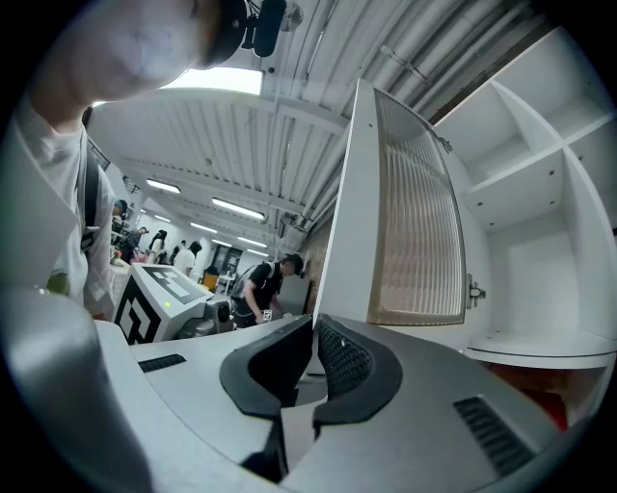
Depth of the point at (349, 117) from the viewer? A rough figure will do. 4 ft
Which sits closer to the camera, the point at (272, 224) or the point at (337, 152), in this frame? The point at (337, 152)
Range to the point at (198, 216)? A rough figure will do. 12 ft
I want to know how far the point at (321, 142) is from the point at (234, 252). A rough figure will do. 12 ft
